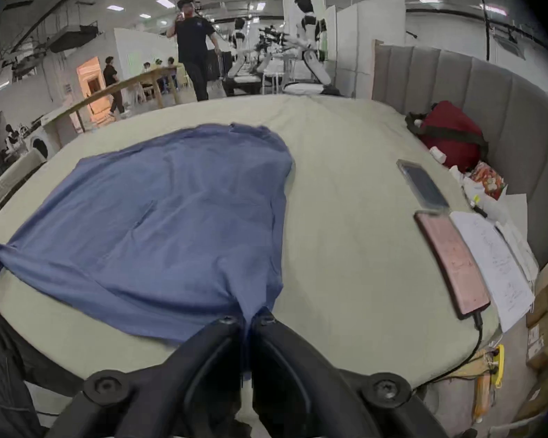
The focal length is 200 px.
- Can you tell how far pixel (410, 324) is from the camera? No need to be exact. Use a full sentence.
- In this image, the depth of pixel (410, 324) is roughly 151 mm.
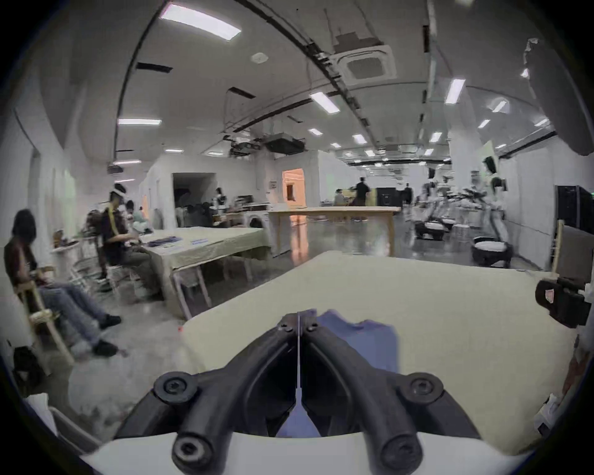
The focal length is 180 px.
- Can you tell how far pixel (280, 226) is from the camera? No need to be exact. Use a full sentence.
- In this image, the depth of pixel (280, 226) is roughly 2700 mm.
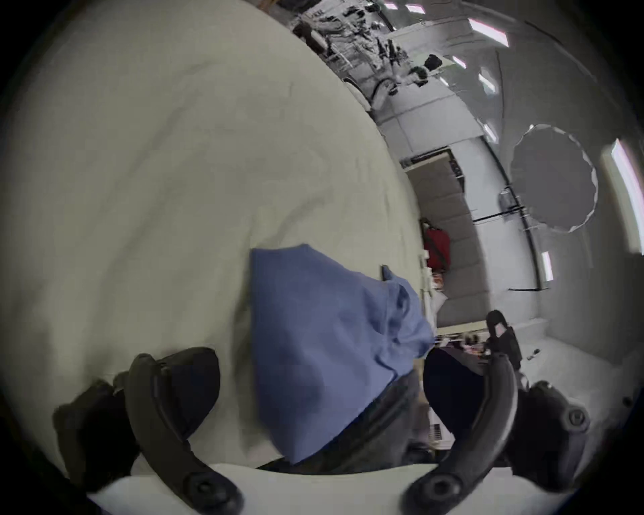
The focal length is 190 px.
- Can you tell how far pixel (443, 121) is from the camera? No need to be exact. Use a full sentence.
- In this image, the depth of pixel (443, 121) is roughly 2090 mm.
